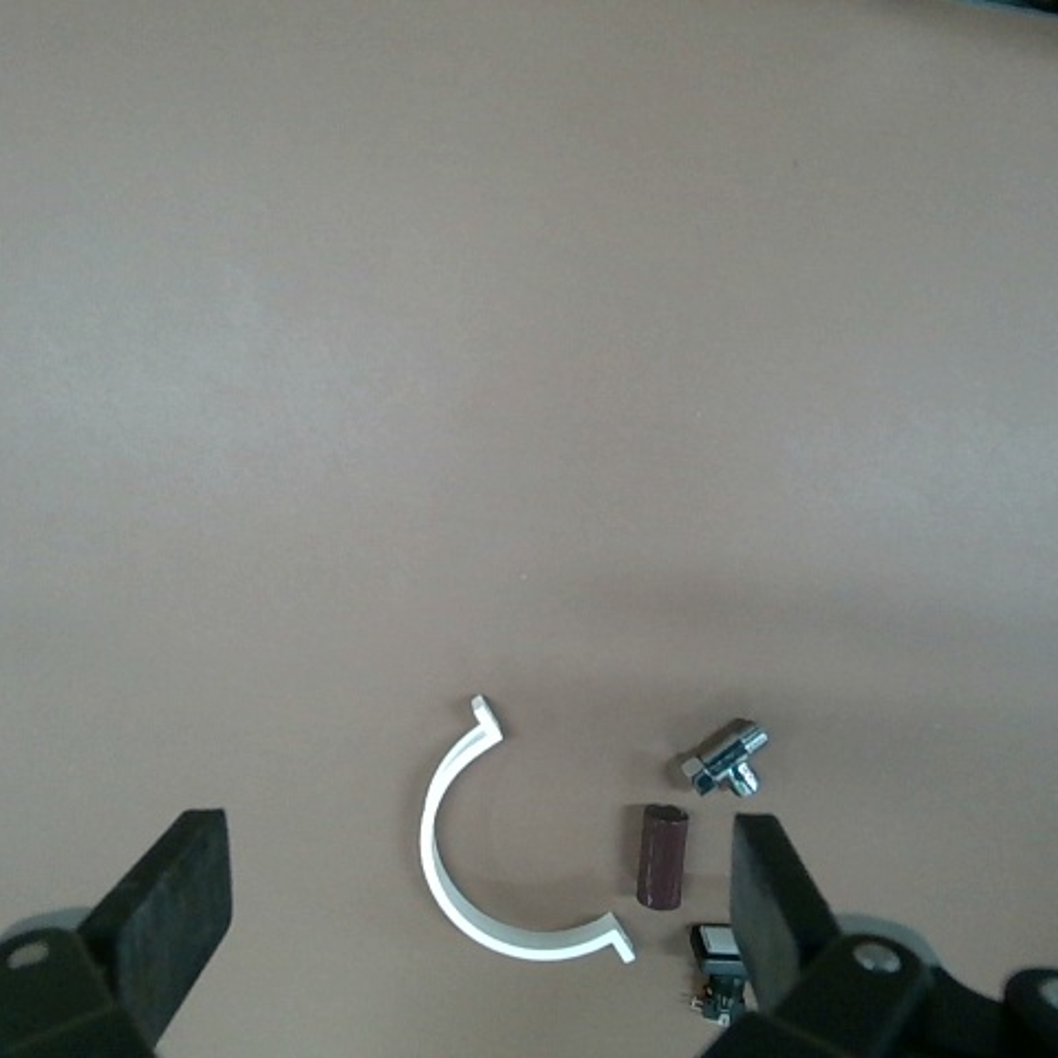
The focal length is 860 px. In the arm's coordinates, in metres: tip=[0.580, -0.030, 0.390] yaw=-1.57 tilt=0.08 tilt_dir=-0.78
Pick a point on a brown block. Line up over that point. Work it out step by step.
Brown block: at (660, 858)
Spot straight below the gripper: (485, 616)
Offset right in the picture ≈ 0.109 m
Offset up in the picture ≈ -0.158 m
Picture right, in the arm's axes = (cos(yaw), sin(yaw)) = (cos(-1.57), sin(-1.57)) = (0.001, -1.000)
Picture up, in the arm's axes = (-sin(yaw), cos(yaw)) = (1.000, 0.001)
Move = offset right × picture right + offset up × picture up = 0.109 × (0.001, -1.000) + (-0.158) × (1.000, 0.001) = (-0.158, -0.109) m
New position = tip + move = (0.580, -0.030) + (-0.158, -0.109) = (0.422, -0.139) m
Distance to move = √((-0.158)² + (-0.109)²) = 0.192 m
Already lined up (within 0.02 m)? 0.192 ≥ 0.02, so no
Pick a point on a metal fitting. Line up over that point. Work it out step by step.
Metal fitting: at (730, 757)
Spot straight below the gripper: (485, 616)
Offset right in the picture ≈ 0.156 m
Offset up in the picture ≈ -0.094 m
Picture right, in the arm's axes = (cos(yaw), sin(yaw)) = (cos(-1.57), sin(-1.57)) = (0.001, -1.000)
Picture up, in the arm's axes = (-sin(yaw), cos(yaw)) = (1.000, 0.001)
Move = offset right × picture right + offset up × picture up = 0.156 × (0.001, -1.000) + (-0.094) × (1.000, 0.001) = (-0.094, -0.156) m
New position = tip + move = (0.580, -0.030) + (-0.094, -0.156) = (0.486, -0.186) m
Distance to move = √((-0.094)² + (-0.156)²) = 0.182 m
Already lined up (within 0.02 m)? 0.182 ≥ 0.02, so no
